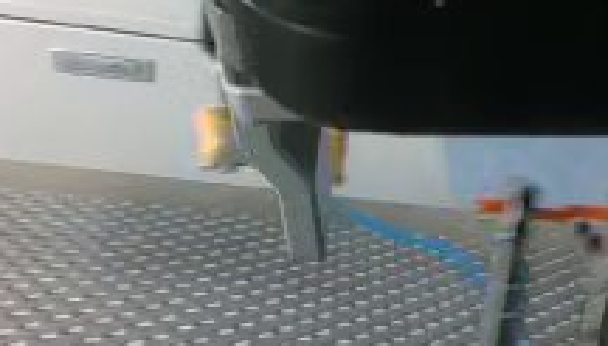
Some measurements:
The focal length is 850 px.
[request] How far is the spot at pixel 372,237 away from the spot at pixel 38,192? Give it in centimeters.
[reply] 23.0 cm
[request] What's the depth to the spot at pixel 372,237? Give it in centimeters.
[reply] 58.5 cm
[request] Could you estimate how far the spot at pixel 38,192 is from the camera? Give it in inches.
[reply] 24.1 in
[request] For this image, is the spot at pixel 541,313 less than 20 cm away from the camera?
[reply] no
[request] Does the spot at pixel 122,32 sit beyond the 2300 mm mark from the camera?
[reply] no
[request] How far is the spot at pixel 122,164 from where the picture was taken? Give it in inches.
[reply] 45.6 in
